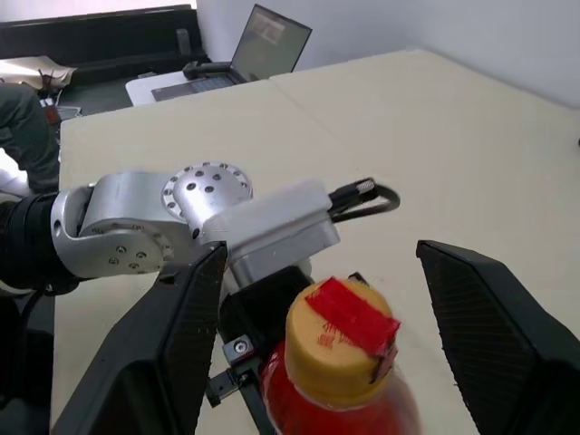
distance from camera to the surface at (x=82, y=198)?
That's 21.0 cm.
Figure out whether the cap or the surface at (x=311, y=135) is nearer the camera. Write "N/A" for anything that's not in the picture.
The cap sits closer.
